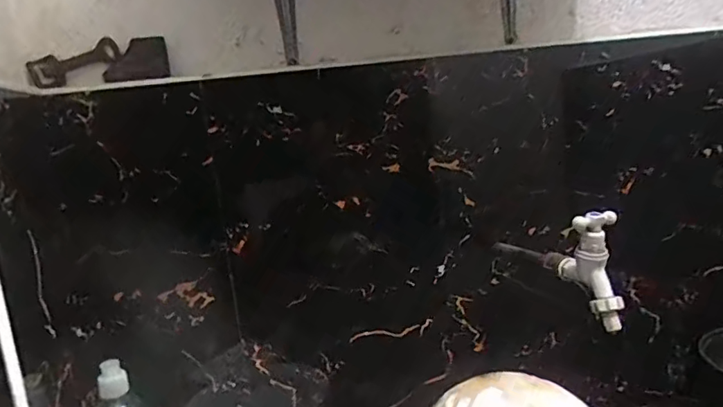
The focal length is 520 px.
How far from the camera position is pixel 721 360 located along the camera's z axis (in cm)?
86.9

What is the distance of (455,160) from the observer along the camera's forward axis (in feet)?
2.514

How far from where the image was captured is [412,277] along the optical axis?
0.778m

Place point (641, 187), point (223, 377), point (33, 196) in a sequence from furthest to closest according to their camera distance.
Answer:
point (641, 187), point (223, 377), point (33, 196)

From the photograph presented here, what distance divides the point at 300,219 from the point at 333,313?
0.149 meters

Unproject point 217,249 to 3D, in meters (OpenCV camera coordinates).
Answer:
(-0.196, 0.063, 0.710)

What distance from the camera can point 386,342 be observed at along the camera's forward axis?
775 millimetres

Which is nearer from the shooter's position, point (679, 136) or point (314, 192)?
point (314, 192)

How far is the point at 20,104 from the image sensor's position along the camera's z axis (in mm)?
641

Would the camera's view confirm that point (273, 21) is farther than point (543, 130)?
No

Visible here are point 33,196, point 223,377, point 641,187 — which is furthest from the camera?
point 641,187

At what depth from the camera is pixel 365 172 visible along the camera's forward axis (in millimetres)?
739

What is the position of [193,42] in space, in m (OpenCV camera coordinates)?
(-0.222, -0.213, 0.688)

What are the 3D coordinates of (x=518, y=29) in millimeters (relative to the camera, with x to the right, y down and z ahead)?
(235, -261, 780)

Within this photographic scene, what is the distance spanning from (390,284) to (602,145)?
39.6cm

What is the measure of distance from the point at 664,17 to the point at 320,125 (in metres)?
0.584

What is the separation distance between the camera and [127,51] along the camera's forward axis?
67.9 centimetres

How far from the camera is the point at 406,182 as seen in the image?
2.478 feet

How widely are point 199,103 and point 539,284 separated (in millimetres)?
565

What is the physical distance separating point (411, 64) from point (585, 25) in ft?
1.051

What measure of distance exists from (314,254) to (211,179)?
6.95 inches

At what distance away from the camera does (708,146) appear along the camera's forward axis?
2.776 ft

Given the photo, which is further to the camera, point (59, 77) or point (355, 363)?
point (355, 363)
